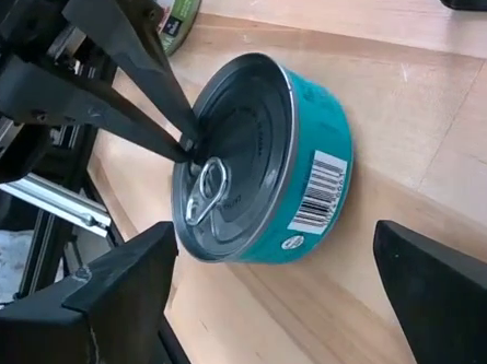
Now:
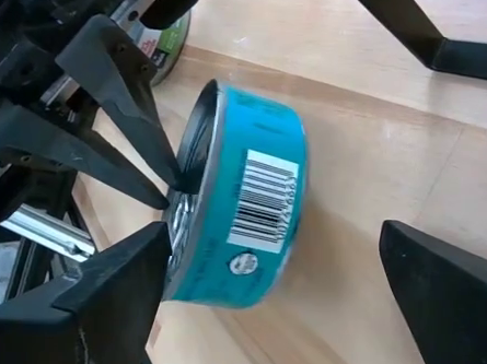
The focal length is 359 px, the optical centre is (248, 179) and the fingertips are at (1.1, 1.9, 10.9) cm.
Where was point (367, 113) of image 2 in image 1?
[383, 59]
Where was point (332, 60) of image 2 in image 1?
[348, 11]
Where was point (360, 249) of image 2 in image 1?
[378, 194]
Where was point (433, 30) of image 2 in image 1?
out of view
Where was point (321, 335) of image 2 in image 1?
[339, 281]
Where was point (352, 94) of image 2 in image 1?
[369, 42]
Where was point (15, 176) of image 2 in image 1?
[29, 132]
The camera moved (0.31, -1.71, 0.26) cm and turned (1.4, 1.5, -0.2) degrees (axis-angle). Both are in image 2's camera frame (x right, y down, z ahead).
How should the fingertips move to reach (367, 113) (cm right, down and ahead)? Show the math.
Match in image 1: (383, 59)
Lens distortion: small
Corrected for the turn = (383, 59) rotated by (-1.4, -1.5, 0.2) degrees = (372, 70)
Parallax in y = 70 − 113 = -43 px
Pixels from centre = 70 − 179 = -109 px
Depth = (focal length × move down − pixels from centre × move ahead) / parallax = (359 × (-1.71) − (-109) × 0.26) / (-43) = (-613.89 − (-28.34)) / (-43) = -585.55 / (-43) = 13.6 cm
Right of the camera = (x − centre x) × depth / focal length = (367 − 248) × 13.6 / 359 = 4.5 cm
Down from the camera = (y − centre y) × depth / focal length = (113 − 179) × 13.6 / 359 = -2.5 cm
From the fingertips = (right, down, depth) − fingertips = (4.5, -2.5, 13.6) − (1.1, 1.9, 10.9) = (3.4, -4.4, 2.7) cm
Between the fingers? no
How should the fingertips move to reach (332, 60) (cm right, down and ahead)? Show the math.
Match in image 1: (348, 11)
Lens distortion: small
Corrected for the turn = (348, 11) rotated by (-1.4, -1.5, 0.2) degrees = (337, 23)
Parallax in y = 23 − 60 = -37 px
Pixels from centre = 23 − 179 = -156 px
Depth = (focal length × move down − pixels from centre × move ahead) / parallax = (359 × (-1.71) − (-156) × 0.26) / (-37) = (-613.89 − (-40.56)) / (-37) = -573.33 / (-37) = 15.5 cm
Right of the camera = (x − centre x) × depth / focal length = (332 − 248) × 15.5 / 359 = 3.6 cm
Down from the camera = (y − centre y) × depth / focal length = (60 − 179) × 15.5 / 359 = -5.1 cm
From the fingertips = (right, down, depth) − fingertips = (3.6, -5.1, 15.5) − (1.1, 1.9, 10.9) = (2.5, -7.0, 4.6) cm
Between the fingers? no
